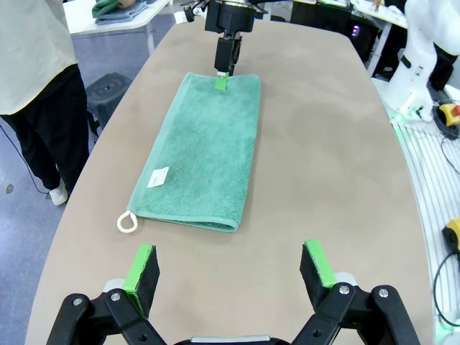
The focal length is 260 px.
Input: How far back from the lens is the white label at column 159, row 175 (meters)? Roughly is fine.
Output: Close to 0.39 m.
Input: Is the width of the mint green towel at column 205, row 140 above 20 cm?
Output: No.
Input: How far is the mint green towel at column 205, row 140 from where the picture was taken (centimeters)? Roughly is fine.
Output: 44 cm or so.
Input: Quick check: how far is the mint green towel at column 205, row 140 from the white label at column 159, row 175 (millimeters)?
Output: 99 mm or so.
